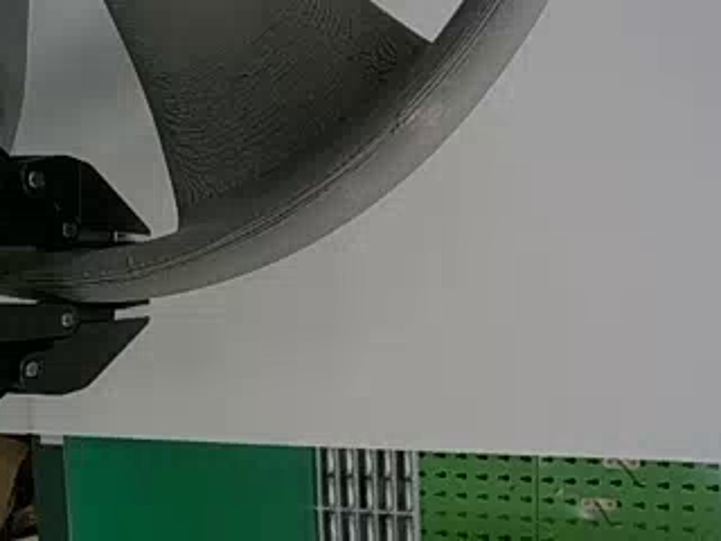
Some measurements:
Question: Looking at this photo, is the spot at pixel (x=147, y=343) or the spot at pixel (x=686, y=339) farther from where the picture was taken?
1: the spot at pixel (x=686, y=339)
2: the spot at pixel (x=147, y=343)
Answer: 2

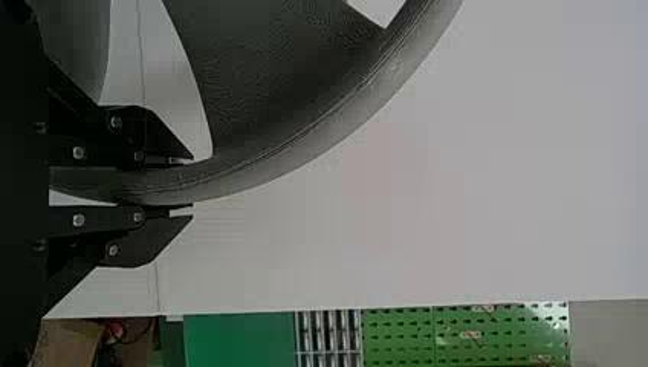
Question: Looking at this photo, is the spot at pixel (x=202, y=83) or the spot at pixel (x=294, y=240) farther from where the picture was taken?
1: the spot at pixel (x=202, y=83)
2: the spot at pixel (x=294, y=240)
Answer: 2

